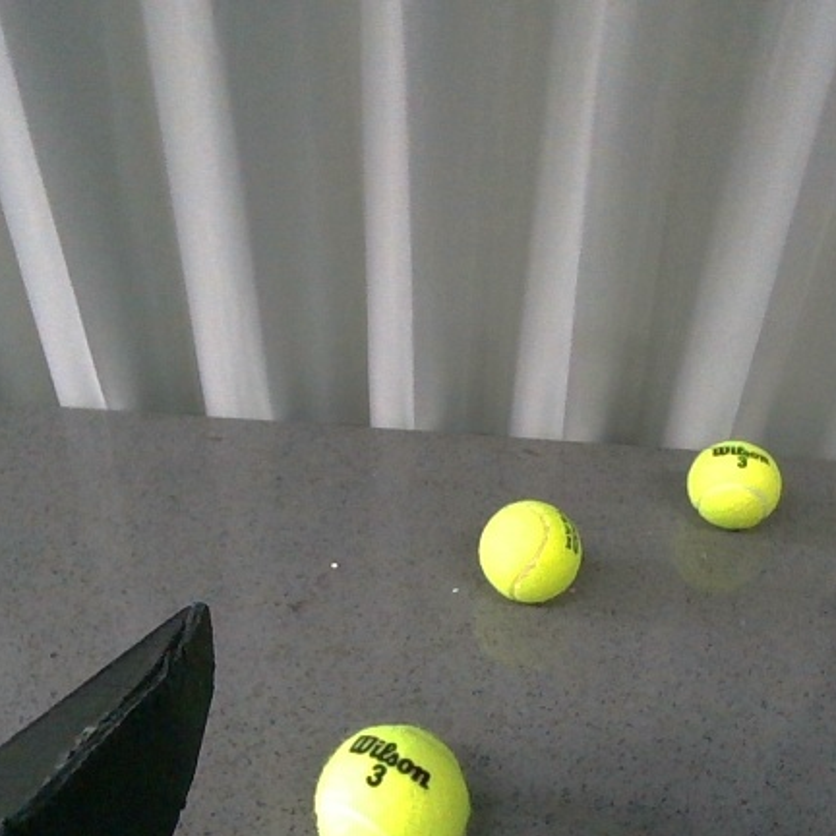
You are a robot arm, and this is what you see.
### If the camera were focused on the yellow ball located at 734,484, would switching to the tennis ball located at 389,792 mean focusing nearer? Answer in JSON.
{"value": "yes"}

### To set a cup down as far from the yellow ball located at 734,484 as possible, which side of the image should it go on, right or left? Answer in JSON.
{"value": "left"}

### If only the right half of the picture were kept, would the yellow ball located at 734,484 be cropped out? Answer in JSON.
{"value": "no"}

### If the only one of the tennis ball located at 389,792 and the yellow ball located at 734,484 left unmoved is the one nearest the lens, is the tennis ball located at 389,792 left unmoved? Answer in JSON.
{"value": "yes"}

